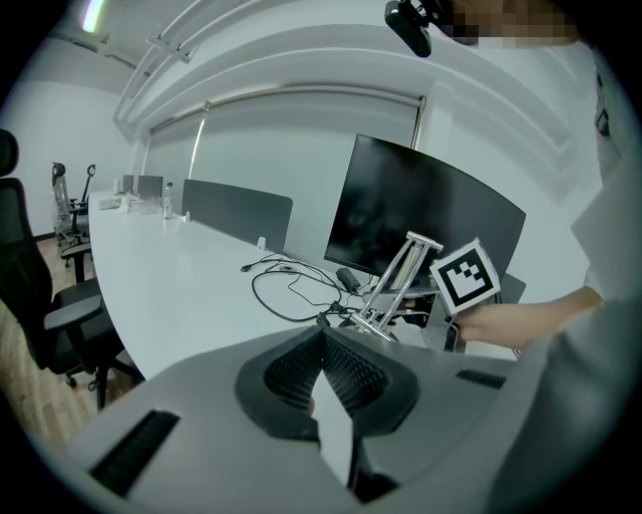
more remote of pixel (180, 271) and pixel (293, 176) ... pixel (293, 176)
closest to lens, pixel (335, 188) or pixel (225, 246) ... pixel (225, 246)
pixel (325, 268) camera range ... 89.8 cm
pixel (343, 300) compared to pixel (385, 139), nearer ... pixel (343, 300)
